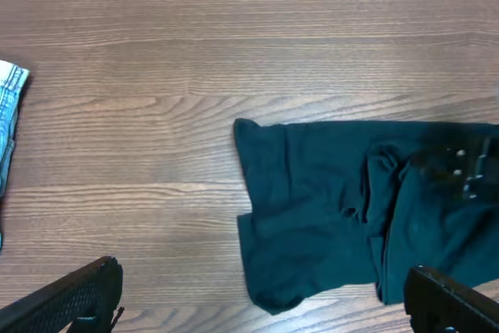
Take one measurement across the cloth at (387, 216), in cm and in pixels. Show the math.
Physical size: about 24.7 cm
Opposite edges: (379, 122), (395, 302)
Size in the image = sqrt((395 - 379)^2 + (302 - 122)^2) = 181 px
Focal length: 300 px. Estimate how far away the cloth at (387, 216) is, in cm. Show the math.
Distance = focal length * physical size / size in the image = 300 * 24.7 / 181 = 40.9 cm
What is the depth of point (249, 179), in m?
0.408
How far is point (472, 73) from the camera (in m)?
0.460
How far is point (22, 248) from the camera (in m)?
0.384
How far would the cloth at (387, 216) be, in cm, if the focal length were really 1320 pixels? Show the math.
Distance = focal length * physical size / size in the image = 1320 * 24.7 / 181 = 180.1 cm
